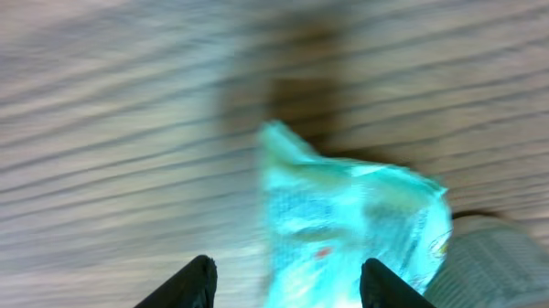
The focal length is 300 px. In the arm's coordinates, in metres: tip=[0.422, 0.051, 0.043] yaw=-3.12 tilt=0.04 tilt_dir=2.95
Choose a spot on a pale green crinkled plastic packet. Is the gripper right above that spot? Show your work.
Pale green crinkled plastic packet: pixel (357, 210)
Spot straight below the gripper: (288, 236)
Gap right in the picture: about 0.026 m
Gap up in the picture: about 0.010 m
Picture right, in the arm's axes = (cos(yaw), sin(yaw)) = (cos(-3.12), sin(-3.12)) = (-1.000, -0.022)
Picture up, in the arm's axes = (-sin(yaw), cos(yaw)) = (0.022, -1.000)
Move = gap right * picture right + gap up * picture up = 0.026 * (-1.000, -0.022) + 0.010 * (0.022, -1.000) = (-0.026, -0.011) m
Goal = tip + move = (0.422, 0.051) + (-0.026, -0.011) = (0.396, 0.040) m
Length of the move = sqrt((-0.026)^2 + (-0.011)^2) = 0.028 m
Lined up (within 0.02 m)? 0.028 >= 0.02, so no
